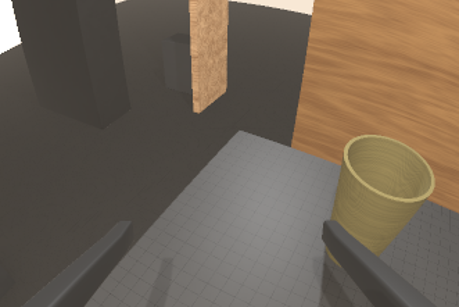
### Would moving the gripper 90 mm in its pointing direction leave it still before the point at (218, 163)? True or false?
True

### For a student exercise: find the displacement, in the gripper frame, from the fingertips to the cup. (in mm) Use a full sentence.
The displacement from the fingertips to the cup in the end-effector frame is 136 mm right, 7 mm up and 86 mm forward.

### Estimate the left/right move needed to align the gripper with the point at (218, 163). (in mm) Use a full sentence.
The off-center distance of the point at (218, 163) from the gripper centerline is 11 mm left.

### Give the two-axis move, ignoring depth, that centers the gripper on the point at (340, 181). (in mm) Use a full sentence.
In the plane perpendicular to the gripper's axis, the tool must move to align with the point at (340, 181) by 83 mm right and 10 mm up.

